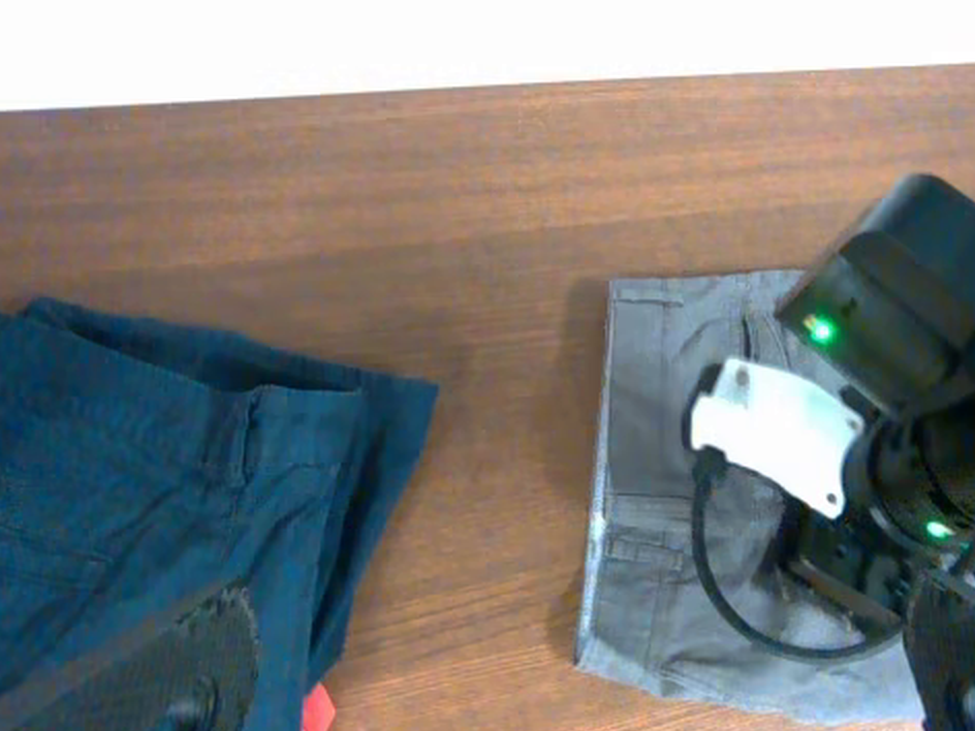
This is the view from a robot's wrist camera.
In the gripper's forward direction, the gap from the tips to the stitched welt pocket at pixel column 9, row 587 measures 5.8 in.
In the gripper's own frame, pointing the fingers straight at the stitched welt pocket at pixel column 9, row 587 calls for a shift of 9.9 in left and 5.5 in down.
